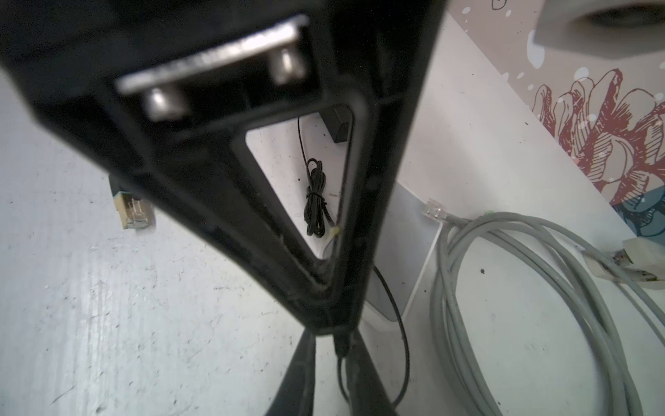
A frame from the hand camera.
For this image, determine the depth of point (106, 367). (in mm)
119mm
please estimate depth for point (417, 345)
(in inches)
6.6in
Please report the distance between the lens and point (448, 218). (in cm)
22.5cm
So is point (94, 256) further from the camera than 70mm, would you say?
yes
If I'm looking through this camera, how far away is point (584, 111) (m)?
0.383m
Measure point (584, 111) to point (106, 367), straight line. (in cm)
63.3cm
